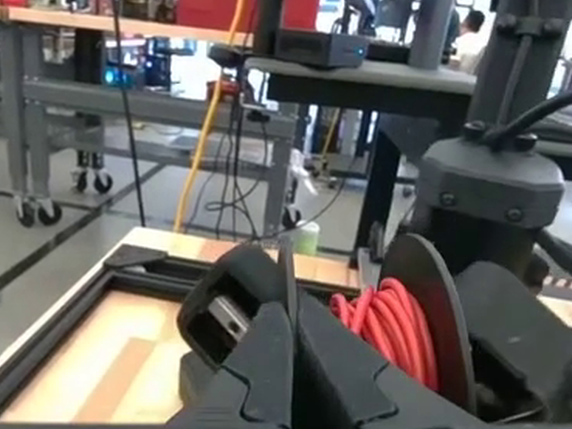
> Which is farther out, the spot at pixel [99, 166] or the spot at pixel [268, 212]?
spot at pixel [99, 166]
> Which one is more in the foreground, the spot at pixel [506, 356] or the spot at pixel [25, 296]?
spot at pixel [506, 356]
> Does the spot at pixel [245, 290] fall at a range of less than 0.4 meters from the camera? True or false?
True.
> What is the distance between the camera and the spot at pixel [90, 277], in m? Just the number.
0.5
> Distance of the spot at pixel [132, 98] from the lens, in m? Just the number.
2.1
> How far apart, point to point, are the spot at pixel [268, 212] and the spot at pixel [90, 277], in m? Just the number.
1.7
